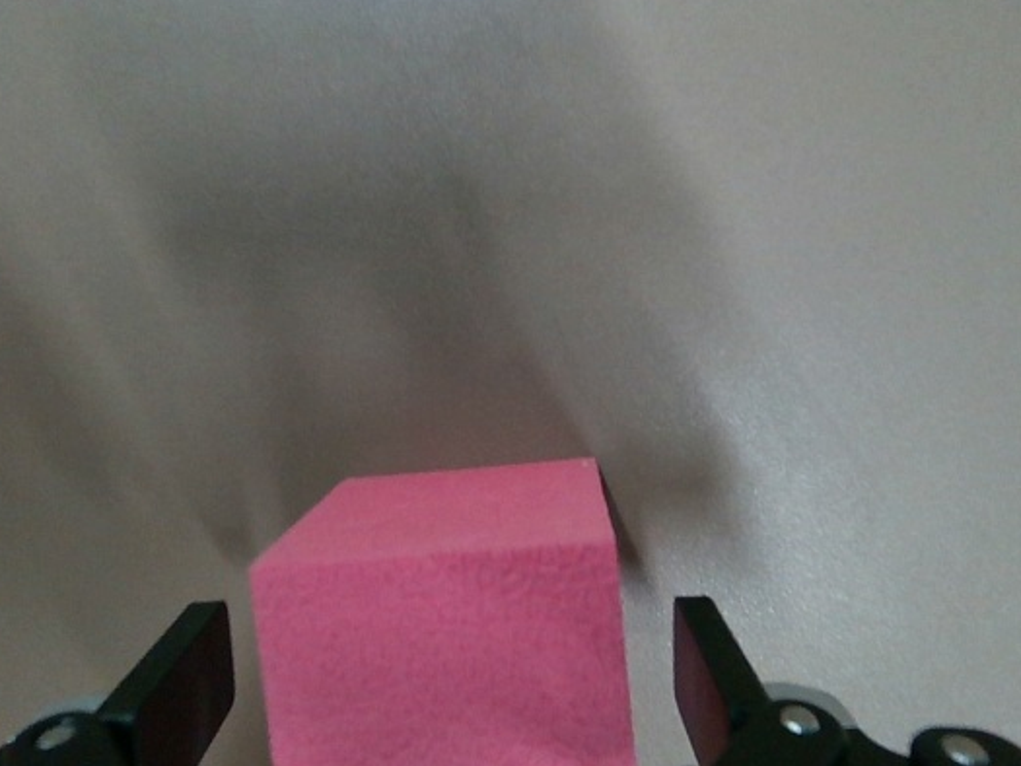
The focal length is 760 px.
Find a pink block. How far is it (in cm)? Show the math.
Pixel: (442, 642)
Edge pixels: (261, 658), (622, 627)
Size in pixels = sqrt((622 - 261)^2 + (658 - 627)^2) = 362 px
Actual size: about 5.8 cm
Depth = focal length * actual size / size in pixels = 760 * 5.8 / 362 = 12.2 cm
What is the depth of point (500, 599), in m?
0.12
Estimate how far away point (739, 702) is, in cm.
11.3
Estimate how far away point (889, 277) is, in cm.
16.9
